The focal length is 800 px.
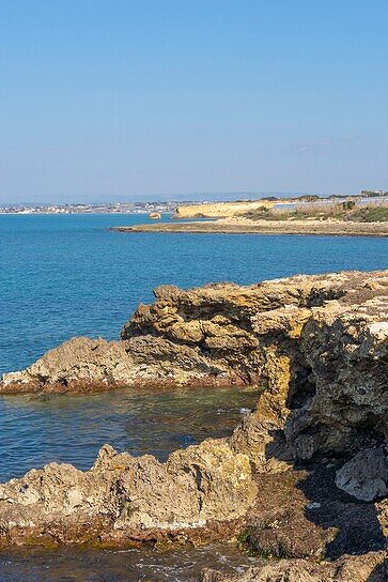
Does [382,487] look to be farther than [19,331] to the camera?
No

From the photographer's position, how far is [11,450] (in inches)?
1338

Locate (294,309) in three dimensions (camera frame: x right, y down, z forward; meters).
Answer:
(4.01, 0.77, 32.00)

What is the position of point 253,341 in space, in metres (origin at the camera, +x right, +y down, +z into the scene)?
(3.49, 2.98, 46.54)

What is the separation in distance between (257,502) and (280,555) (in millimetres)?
3314

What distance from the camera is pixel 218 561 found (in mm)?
22539

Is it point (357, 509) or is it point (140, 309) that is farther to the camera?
point (140, 309)

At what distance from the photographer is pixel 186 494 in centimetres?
2458

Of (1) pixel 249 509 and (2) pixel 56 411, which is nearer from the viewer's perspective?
(1) pixel 249 509

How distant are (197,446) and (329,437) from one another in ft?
17.0

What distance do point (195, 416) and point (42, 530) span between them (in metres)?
15.0

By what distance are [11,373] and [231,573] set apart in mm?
26950

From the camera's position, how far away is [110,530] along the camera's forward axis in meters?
24.3

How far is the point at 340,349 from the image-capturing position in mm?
26808

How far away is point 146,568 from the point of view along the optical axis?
22401mm

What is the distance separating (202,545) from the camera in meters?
23.7

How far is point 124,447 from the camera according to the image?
111 feet

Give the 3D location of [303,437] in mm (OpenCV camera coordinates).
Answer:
(3957, 5281, 28521)

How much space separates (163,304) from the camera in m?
47.7

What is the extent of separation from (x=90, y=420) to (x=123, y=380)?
25.7 ft

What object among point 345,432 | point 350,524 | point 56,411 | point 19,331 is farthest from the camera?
point 19,331

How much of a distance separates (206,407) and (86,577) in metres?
19.3

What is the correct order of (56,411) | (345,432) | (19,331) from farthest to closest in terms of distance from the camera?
(19,331) → (56,411) → (345,432)
